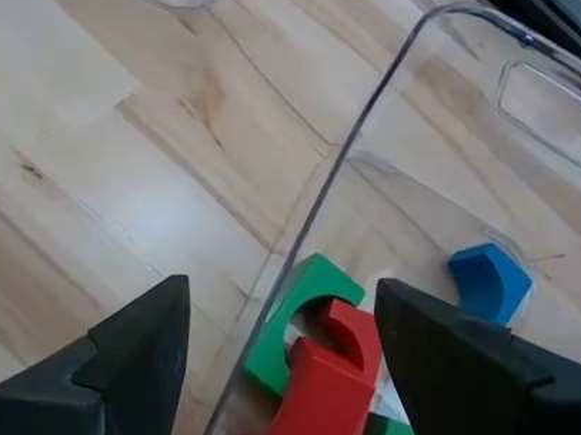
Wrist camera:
Question: Is the point at (211, 204) nearer than 49cm to the camera or not?
(a) Yes (b) No
Answer: a

Question: How much distance lies between the point at (364, 216) and the point at (533, 178), point to point?
(a) 43cm (b) 23cm (c) 12cm
Answer: c

Question: Tell me which of the point at (219, 171) and the point at (571, 178) sits nearer to the lens.
(a) the point at (571, 178) (b) the point at (219, 171)
Answer: b

Question: Now find how far the point at (571, 178) is from the point at (219, 171).
(a) 13cm (b) 23cm
Answer: b

